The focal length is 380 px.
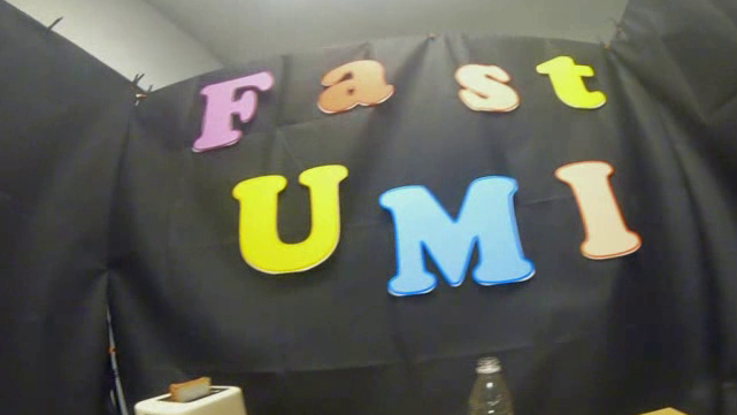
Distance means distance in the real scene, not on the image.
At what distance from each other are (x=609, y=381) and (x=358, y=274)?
67.0 centimetres

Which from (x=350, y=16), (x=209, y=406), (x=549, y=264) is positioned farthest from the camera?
(x=350, y=16)

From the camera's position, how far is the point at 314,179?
978mm

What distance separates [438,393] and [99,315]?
0.990 meters

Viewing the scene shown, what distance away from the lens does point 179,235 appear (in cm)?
97.1

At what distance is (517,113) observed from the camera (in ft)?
3.221

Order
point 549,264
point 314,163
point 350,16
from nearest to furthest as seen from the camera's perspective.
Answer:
point 549,264
point 314,163
point 350,16

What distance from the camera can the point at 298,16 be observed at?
61.29 inches

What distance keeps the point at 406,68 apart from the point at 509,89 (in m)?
0.318

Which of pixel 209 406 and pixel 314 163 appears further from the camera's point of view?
pixel 314 163

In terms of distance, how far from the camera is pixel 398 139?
998mm

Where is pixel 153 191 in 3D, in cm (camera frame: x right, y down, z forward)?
(-66.4, -9.6, 104.6)

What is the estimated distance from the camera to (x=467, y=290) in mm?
801

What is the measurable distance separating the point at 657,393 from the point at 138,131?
1.821 m

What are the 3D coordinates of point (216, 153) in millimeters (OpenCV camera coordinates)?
(-450, -205, 1066)

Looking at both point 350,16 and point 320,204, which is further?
point 350,16

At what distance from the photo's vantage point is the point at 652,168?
32.08 inches

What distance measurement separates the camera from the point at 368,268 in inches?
33.74

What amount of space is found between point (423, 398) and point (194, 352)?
0.594m

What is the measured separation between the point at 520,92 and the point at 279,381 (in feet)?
3.626

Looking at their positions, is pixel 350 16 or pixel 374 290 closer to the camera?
pixel 374 290

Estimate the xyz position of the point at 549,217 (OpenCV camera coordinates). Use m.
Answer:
(0.432, 0.011, 0.844)

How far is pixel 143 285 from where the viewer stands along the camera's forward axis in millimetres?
921
